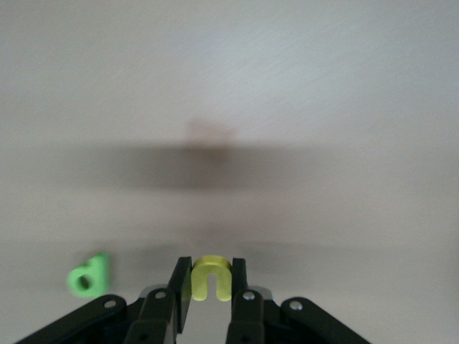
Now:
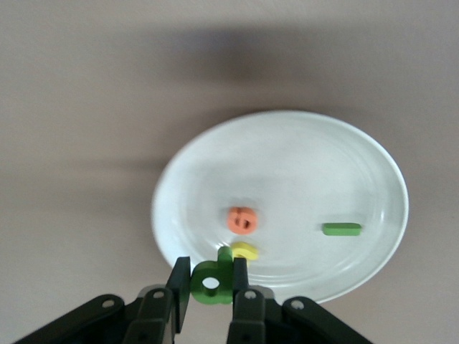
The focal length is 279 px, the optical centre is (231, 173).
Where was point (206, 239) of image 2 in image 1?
out of view
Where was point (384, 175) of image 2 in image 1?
out of view
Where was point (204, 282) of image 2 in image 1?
moved
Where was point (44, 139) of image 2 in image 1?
[393, 138]
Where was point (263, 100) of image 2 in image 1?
out of view
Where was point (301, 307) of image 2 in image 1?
on the gripper
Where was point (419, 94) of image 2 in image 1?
out of view
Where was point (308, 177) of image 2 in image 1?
out of view
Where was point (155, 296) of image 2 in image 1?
on the gripper
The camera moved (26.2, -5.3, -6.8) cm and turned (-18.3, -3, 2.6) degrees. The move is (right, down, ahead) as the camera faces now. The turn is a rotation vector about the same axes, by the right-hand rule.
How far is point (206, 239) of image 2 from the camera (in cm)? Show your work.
Same point in image 1: out of view, so can't triangulate
Depth by eye: about 25.6 cm
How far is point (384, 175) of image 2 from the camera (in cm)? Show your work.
Same point in image 1: out of view, so can't triangulate
Depth by eye: about 20.3 cm
